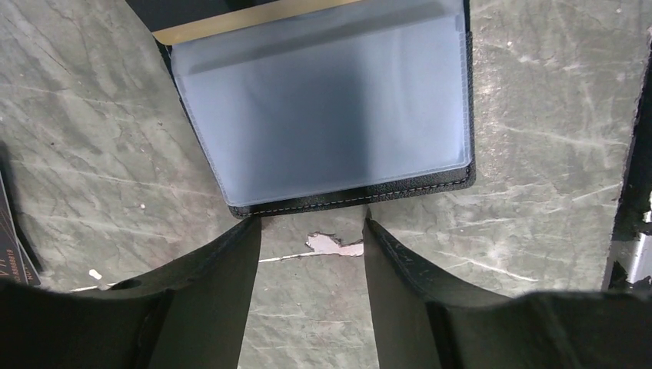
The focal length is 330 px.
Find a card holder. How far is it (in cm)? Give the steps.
Pixel: (327, 92)
Edges: (193, 128), (471, 85)
Size in the image = √((471 - 193)² + (128 - 85)²) = 281 px
Actual size ≈ 9.8 cm
Distance = focal length × actual size / size in the image = 330 × 9.8 / 281 = 11.5 cm
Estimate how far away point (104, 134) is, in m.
0.137
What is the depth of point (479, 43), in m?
0.112
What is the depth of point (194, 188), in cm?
14.7
